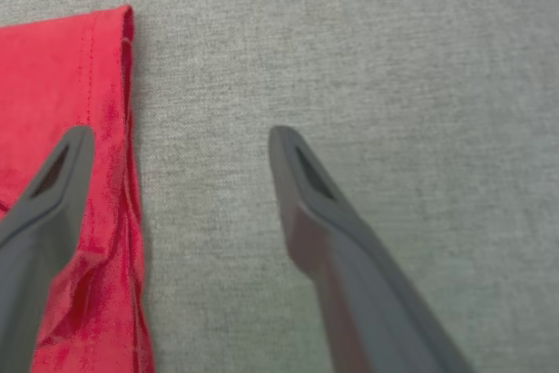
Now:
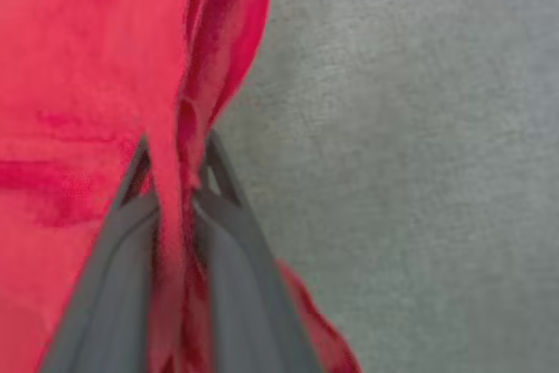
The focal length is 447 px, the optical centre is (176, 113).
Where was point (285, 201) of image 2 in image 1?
[486, 277]
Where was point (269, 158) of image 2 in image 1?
[472, 225]
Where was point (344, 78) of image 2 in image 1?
out of view
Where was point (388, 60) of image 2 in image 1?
out of view
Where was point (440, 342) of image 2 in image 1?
out of view
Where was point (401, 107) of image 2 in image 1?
out of view
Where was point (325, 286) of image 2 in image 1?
out of view
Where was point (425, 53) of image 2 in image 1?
out of view
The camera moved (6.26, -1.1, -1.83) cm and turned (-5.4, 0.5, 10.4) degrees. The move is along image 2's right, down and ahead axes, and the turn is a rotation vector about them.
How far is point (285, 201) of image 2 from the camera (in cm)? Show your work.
Match in image 1: (486, 277)
Lens distortion: too large to triangulate
Depth by eye ~ 15.8 cm
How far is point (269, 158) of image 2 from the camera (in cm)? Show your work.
Match in image 1: (472, 225)
Lens distortion: small
Corrected for the turn = (472, 225) rotated by (5.4, -0.5, -10.4) degrees = (474, 127)
Shift in x = 474 - 269 = 205 px
Pixels from centre = 474 - 176 = 298 px
Depth = (focal length * move right - pixels from centre * move ahead) / shift = (447 * 6.26 - 298 * (-1.83)) / 205 = (2798.22 - (-545.34)) / 205 = 3343.56 / 205 = 16.3 cm
